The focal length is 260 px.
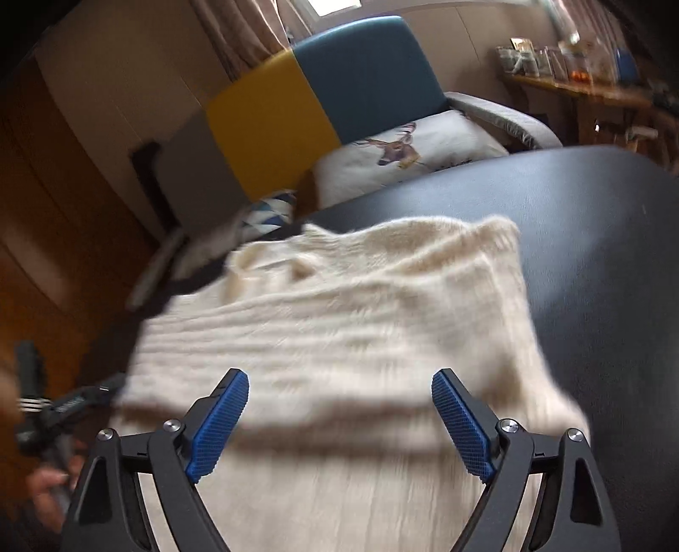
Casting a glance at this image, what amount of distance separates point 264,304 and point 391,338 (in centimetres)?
13.5

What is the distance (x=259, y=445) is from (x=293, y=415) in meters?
0.041

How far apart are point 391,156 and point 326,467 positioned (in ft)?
2.090

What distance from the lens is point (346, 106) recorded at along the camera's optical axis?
2.138ft

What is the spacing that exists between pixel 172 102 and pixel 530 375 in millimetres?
1389

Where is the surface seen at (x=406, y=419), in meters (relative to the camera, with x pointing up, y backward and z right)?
(-0.067, -0.131, 0.038)

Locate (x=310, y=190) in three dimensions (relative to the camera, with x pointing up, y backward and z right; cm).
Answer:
(36.3, -83.3, -9.2)

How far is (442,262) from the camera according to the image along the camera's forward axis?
18.1 cm

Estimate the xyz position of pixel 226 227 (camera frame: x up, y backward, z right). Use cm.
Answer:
(22.6, -76.2, -35.1)

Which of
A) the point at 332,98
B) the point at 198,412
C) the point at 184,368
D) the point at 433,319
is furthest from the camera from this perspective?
the point at 332,98

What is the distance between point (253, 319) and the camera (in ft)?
0.796

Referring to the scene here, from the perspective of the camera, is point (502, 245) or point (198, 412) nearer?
point (198, 412)

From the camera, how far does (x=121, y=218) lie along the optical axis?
112.3 centimetres

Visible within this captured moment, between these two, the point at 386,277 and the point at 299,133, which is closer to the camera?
the point at 386,277

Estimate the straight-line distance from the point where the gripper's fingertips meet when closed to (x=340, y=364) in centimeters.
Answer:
4.1

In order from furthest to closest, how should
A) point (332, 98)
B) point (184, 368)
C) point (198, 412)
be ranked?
point (332, 98), point (184, 368), point (198, 412)

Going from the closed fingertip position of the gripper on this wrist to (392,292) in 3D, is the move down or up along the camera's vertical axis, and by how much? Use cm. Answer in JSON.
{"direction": "up", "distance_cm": 4.1}

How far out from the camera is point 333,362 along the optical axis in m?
0.173

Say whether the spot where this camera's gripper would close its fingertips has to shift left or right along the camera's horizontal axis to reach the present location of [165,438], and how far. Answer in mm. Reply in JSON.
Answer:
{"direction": "left", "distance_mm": 53}

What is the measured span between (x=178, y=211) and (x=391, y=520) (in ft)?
3.951

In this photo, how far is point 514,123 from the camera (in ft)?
1.126

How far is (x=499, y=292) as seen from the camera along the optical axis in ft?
0.441

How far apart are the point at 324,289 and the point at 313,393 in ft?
0.300

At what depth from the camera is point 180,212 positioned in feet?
3.083

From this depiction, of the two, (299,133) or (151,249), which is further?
(151,249)

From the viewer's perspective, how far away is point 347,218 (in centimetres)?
32.7

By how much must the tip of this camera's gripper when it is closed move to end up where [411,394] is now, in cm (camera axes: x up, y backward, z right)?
(-1.6, -0.6, 4.0)
